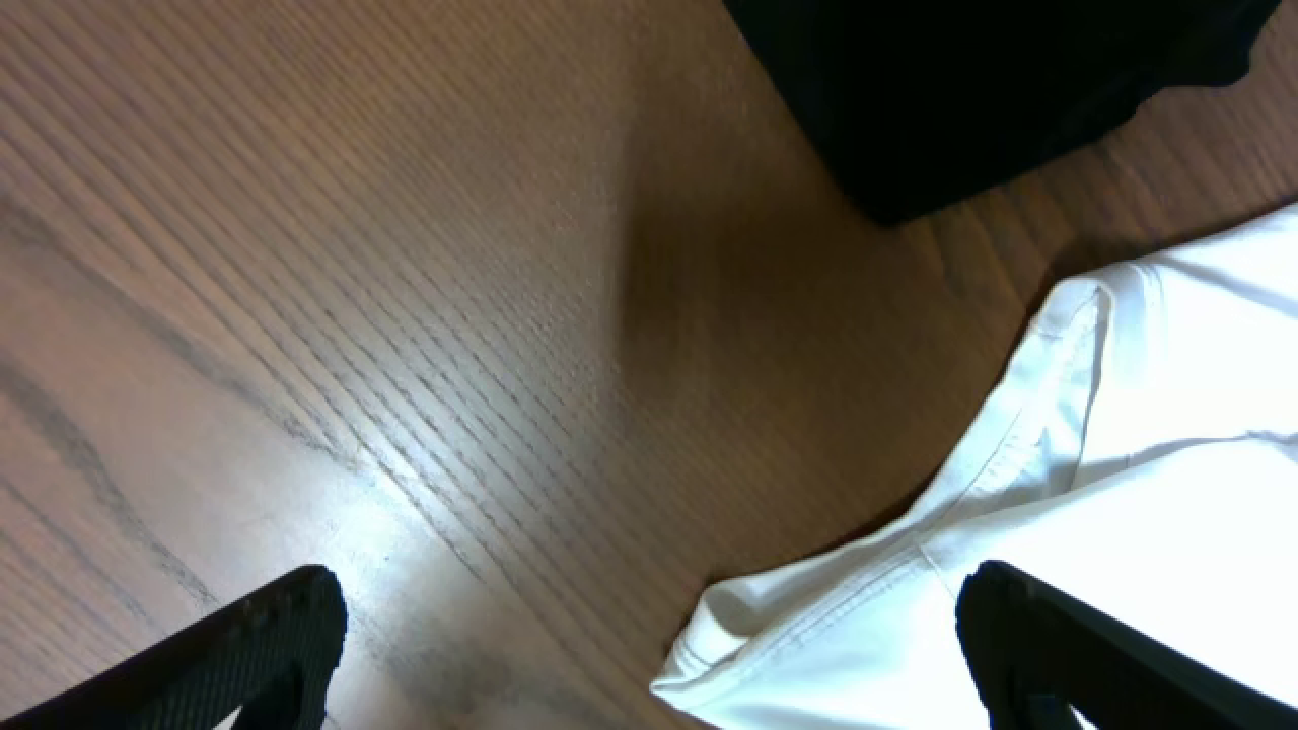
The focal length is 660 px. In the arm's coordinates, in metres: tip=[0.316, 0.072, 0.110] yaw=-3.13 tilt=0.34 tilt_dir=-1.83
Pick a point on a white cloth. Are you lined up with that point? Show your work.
White cloth: at (1116, 483)
Spot straight below the gripper: (616, 422)
Offset right in the picture ≈ 0.165 m
Offset up in the picture ≈ -0.019 m
Picture right, in the arm's axes = (cos(yaw), sin(yaw)) = (cos(-3.13), sin(-3.13)) = (-1.000, -0.012)
Picture up, in the arm's axes = (-sin(yaw), cos(yaw)) = (0.012, -1.000)
Move = offset right · picture right + offset up · picture up = 0.165 · (-1.000, -0.012) + (-0.019) · (0.012, -1.000) = (-0.165, 0.017) m
Goal = tip + move = (0.316, 0.072) + (-0.165, 0.017) = (0.151, 0.089) m
Length of the move = √((-0.165)² + 0.017²) = 0.166 m
Lined up (within 0.02 m)? 0.166 ≥ 0.02, so no
